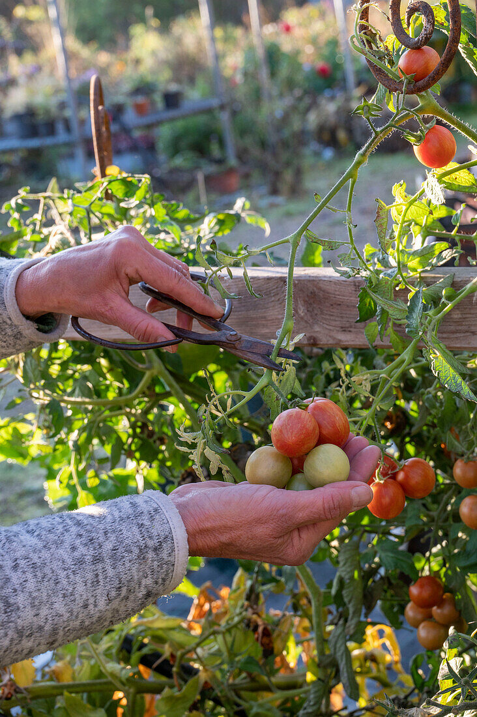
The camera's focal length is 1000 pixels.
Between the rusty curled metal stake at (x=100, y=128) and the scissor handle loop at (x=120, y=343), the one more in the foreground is the scissor handle loop.
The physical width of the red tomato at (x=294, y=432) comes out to 41 millimeters.
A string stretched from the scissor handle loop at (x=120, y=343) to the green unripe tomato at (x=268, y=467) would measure 209 millimeters.
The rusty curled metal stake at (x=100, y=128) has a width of 24 millimeters.
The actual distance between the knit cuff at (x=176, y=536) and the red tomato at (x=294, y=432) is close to 151 millimeters.
